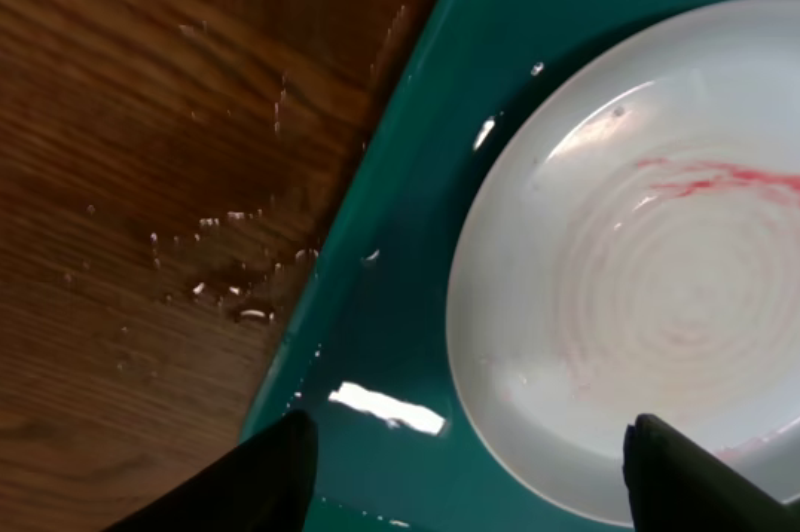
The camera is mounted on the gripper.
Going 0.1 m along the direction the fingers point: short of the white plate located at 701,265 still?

No.

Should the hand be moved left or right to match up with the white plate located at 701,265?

Right.

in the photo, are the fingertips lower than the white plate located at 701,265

Yes.

